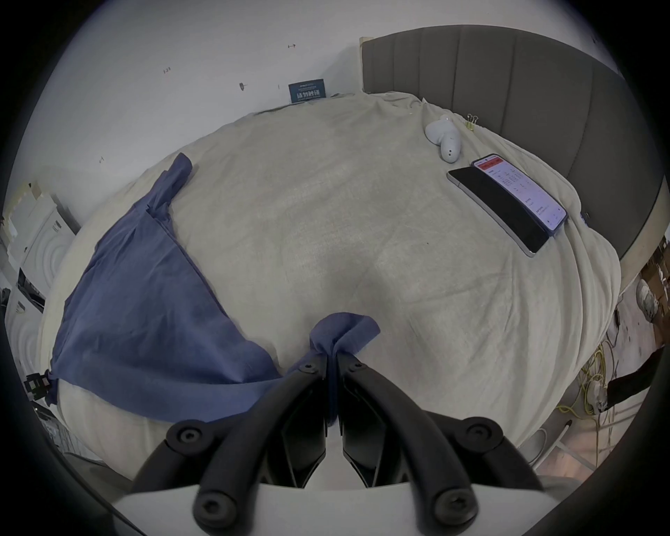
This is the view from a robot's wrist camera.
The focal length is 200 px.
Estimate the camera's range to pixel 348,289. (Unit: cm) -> About 14.9 cm
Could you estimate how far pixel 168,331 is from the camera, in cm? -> About 14.1 cm
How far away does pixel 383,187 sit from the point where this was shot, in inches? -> About 8.2 in
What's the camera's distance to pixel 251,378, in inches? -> About 4.6 in
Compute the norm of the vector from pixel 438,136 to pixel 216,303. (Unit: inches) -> About 15.6 in
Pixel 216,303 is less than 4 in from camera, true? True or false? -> False
